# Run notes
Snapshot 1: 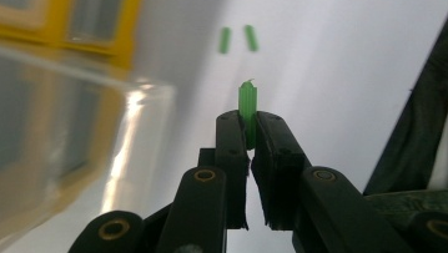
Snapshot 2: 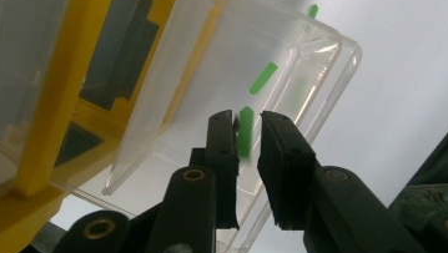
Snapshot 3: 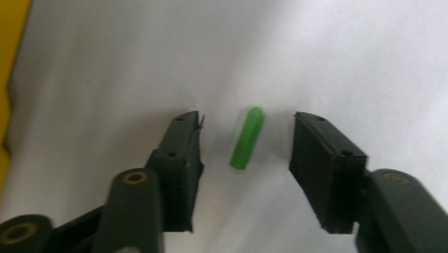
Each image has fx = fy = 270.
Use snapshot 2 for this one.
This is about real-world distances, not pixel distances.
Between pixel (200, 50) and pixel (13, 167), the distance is 22.1 cm.
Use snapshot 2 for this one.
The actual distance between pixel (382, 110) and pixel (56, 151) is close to 31.3 cm.
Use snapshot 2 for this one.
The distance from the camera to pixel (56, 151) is 12.6 cm.
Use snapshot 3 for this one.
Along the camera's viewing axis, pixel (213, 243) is 12.5 cm out.
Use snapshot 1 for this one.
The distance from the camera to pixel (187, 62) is 28.8 cm.
